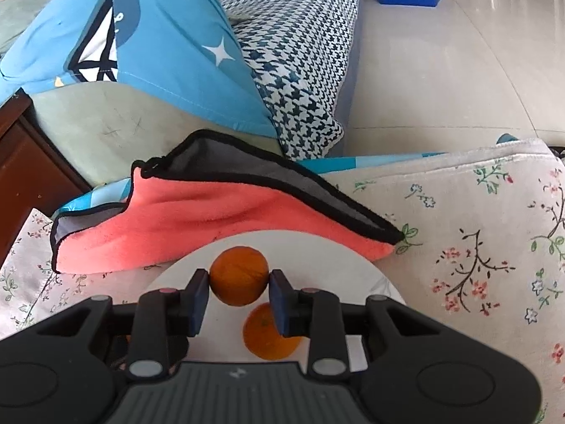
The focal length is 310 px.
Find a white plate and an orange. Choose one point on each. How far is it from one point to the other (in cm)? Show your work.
White plate: at (312, 261), depth ≈ 18.8 cm
Orange: at (240, 272), depth ≈ 13.5 cm
Gap in the image plane ≈ 4.6 cm
Depth gap = 18.8 − 13.5 = 5.3 cm
Straight-line distance = √(gap in the image plane² + depth gap²) = √(4.6² + 5.3²) = 7.0 cm
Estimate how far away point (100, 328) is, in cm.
7.2
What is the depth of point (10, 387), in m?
0.041
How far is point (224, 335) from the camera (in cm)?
18.8
